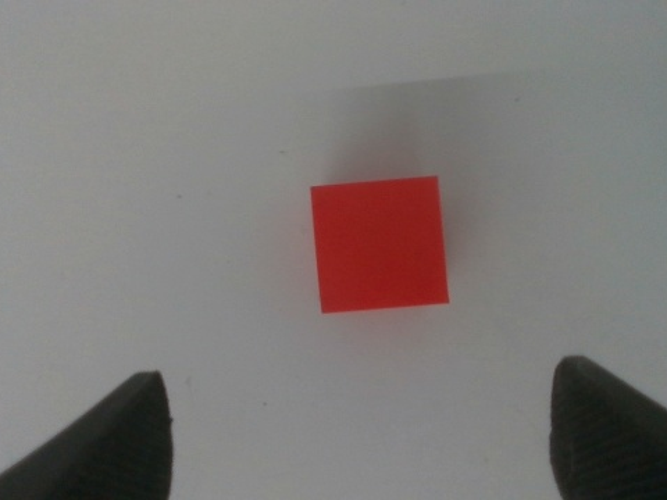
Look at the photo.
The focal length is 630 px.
Query: Length of the straight line joining the spot at pixel (x=321, y=447) and the spot at pixel (x=623, y=342) (cm)? Digits only.
Result: 14.5
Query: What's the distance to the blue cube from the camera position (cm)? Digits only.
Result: not in frame
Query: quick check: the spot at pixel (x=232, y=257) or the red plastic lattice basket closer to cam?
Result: not in the image
Query: I'd like to know the distance between the spot at pixel (x=585, y=260) and the spot at pixel (x=521, y=134). (in cm) Digits only.
Result: 6.5
